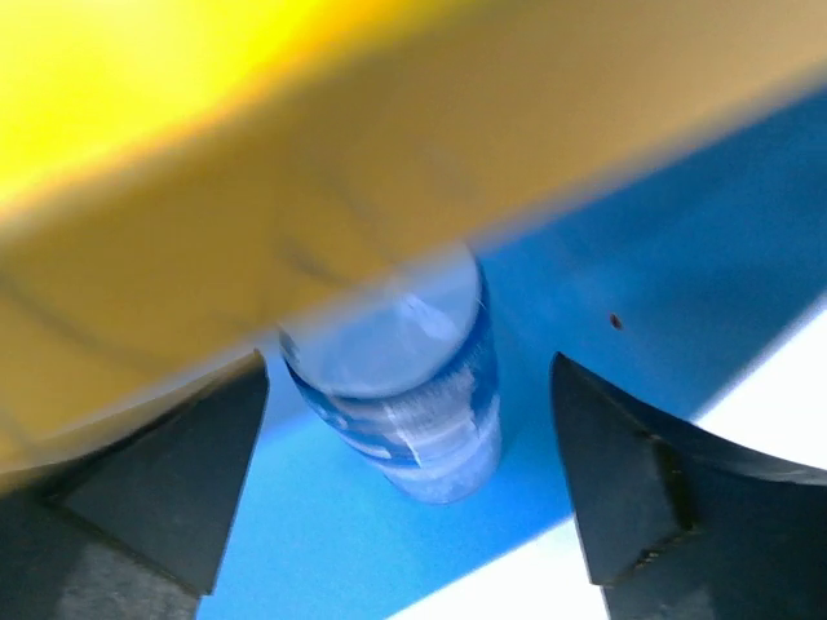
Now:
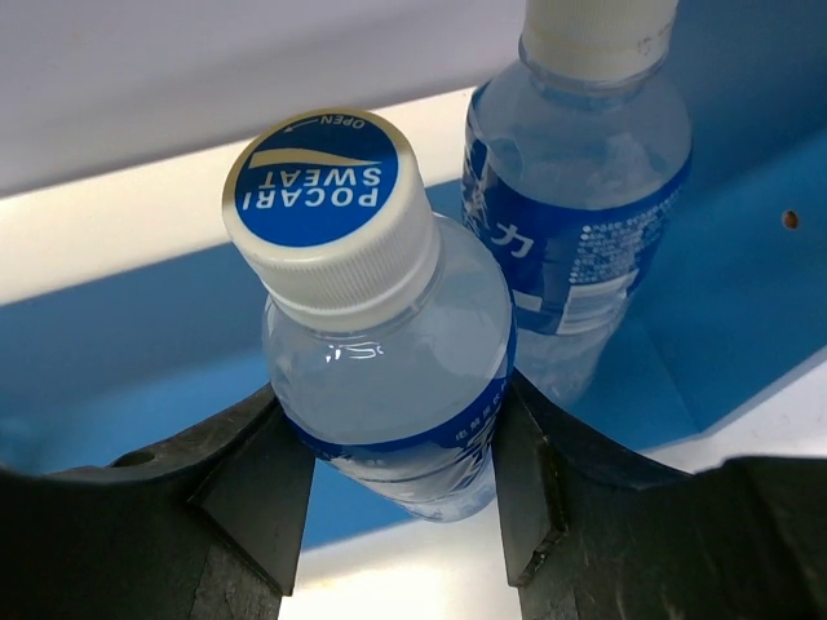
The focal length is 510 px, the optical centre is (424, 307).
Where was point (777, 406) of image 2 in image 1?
hidden
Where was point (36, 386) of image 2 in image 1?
out of view
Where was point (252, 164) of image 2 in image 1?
moved
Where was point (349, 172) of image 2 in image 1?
moved
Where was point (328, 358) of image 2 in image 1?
moved
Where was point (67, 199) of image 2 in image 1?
out of view
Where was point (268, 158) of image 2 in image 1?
moved
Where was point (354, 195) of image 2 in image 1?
moved
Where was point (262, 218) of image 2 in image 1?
moved
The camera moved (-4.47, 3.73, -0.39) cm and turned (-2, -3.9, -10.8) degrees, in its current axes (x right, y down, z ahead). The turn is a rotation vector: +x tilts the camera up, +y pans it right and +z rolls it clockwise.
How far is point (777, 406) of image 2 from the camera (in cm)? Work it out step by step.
In image 1: hidden, so can't triangulate
Depth by eye ~ 26.1 cm
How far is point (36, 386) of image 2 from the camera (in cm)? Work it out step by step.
In image 1: out of view, so can't triangulate
Depth by eye ~ 29.7 cm
